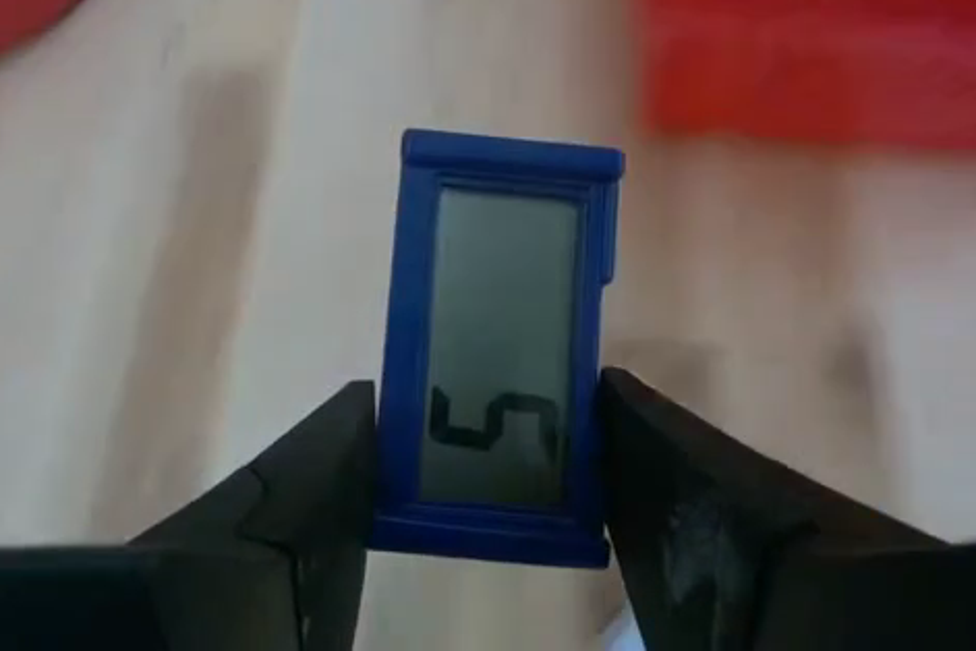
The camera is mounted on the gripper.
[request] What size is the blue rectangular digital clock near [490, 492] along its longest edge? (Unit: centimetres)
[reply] 6.1 cm.
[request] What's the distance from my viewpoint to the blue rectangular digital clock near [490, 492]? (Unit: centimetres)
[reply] 9.5 cm.
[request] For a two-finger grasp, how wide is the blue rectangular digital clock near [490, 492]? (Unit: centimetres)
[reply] 3.1 cm.
